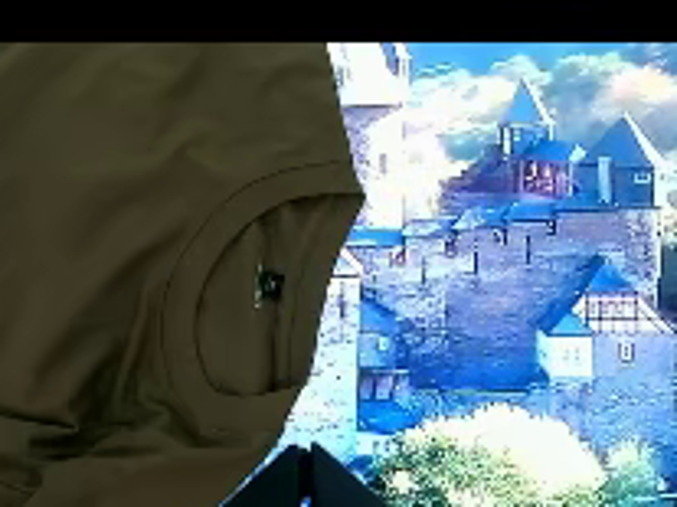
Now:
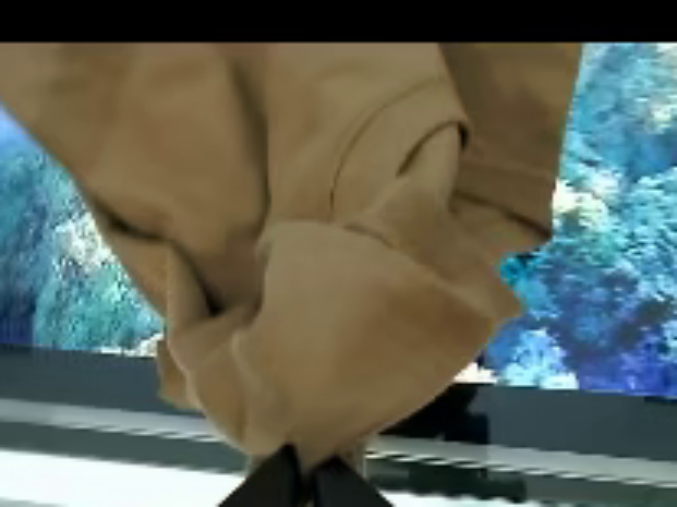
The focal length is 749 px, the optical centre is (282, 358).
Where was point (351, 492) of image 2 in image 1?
on the gripper
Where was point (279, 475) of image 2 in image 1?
on the gripper
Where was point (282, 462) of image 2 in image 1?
on the gripper
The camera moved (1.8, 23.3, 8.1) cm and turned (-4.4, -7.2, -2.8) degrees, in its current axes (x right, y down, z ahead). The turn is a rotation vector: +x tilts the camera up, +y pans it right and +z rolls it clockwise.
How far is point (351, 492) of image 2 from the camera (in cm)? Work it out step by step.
In image 1: it moves with the camera, so can't triangulate
Estimated depth ≈ 13.7 cm
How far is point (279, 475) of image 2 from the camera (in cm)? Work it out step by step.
In image 1: it moves with the camera, so can't triangulate
Estimated depth ≈ 14.1 cm
